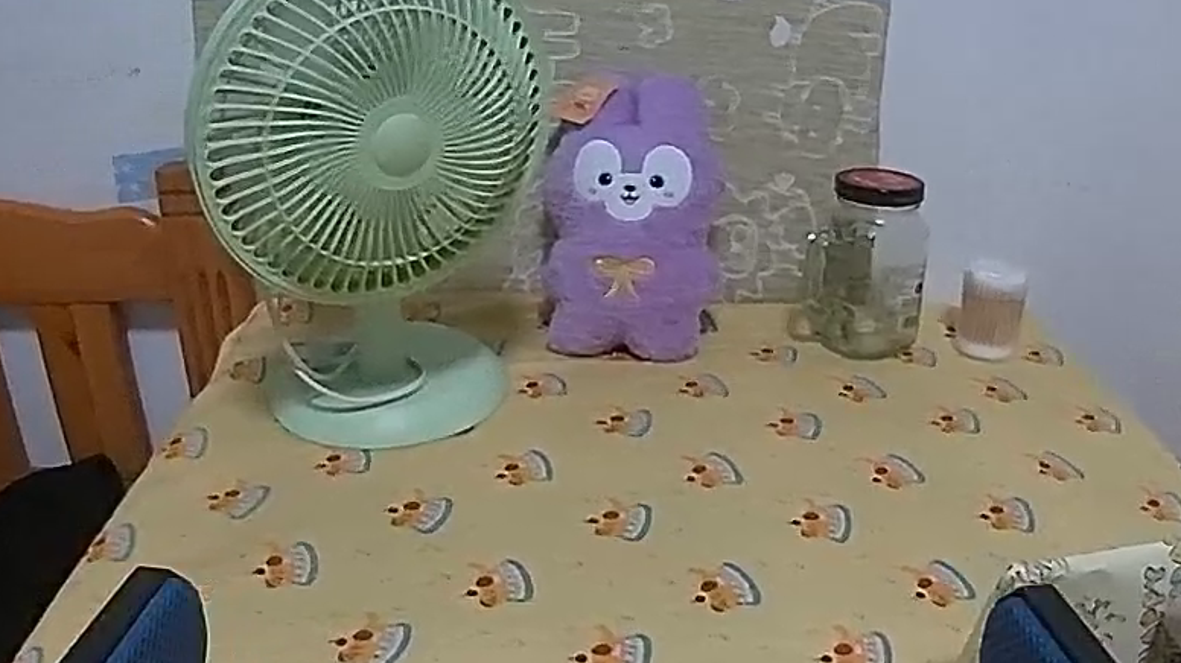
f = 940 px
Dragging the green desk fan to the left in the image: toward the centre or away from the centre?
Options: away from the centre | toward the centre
away from the centre
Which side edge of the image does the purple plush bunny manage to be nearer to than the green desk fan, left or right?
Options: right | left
right
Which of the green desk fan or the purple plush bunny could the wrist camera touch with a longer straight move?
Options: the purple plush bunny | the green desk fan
the purple plush bunny
